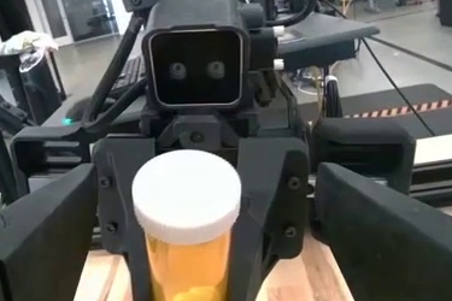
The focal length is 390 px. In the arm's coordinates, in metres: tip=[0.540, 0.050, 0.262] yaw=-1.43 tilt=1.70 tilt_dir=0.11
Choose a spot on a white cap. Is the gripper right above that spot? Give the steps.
White cap: at (187, 188)
Going straight down, the gripper lands at: (234, 288)
Gap right in the picture ≈ -0.006 m
Gap up in the picture ≈ -0.005 m, after correcting for the viewing angle (in raw pixels, the point is above the landing spot)
Picture right, in the arm's axes = (cos(yaw), sin(yaw)) = (cos(-1.43), sin(-1.43)) = (0.140, -0.990)
Picture up, in the arm's axes = (-sin(yaw), cos(yaw)) = (0.990, 0.140)
Move = gap right · picture right + gap up · picture up = -0.006 · (0.140, -0.990) + (-0.005) · (0.990, 0.140) = (-0.006, 0.005) m
Goal = tip + move = (0.540, 0.050) + (-0.006, 0.005) = (0.534, 0.055) m
Distance to move = √((-0.006)² + 0.005²) = 0.008 m
Lined up (within 0.02 m)? 0.008 < 0.02, so yes
